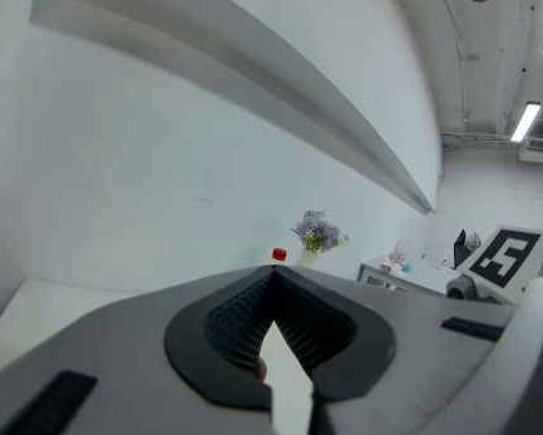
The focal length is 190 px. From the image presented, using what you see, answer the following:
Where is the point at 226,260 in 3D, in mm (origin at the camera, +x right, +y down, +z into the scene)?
(-139, 135, 589)

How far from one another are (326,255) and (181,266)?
0.697 metres

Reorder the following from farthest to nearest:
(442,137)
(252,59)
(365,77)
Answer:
(442,137), (365,77), (252,59)

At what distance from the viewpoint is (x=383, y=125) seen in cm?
74.1

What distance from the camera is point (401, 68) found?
0.864m

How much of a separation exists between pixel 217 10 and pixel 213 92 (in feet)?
0.664

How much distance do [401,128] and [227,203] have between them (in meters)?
1.140

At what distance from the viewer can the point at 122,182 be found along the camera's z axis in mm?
355

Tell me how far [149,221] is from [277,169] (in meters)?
0.410

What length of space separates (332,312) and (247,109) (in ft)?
1.796

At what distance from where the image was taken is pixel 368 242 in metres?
1.296

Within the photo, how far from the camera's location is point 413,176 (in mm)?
1303

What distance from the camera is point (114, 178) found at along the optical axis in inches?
13.50

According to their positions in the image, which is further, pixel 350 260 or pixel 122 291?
pixel 350 260

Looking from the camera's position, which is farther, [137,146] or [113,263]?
[113,263]

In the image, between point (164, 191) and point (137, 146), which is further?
point (164, 191)

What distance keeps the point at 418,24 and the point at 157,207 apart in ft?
8.747

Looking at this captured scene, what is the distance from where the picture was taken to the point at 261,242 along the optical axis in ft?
2.158

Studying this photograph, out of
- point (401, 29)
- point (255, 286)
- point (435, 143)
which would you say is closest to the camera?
point (255, 286)

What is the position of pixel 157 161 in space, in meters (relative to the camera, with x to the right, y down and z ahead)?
(-0.268, -0.122, 0.389)

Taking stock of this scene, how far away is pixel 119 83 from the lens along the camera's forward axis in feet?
0.909

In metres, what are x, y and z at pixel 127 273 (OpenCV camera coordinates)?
(-0.358, 0.157, 0.417)

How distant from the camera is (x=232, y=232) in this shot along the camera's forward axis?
0.575m
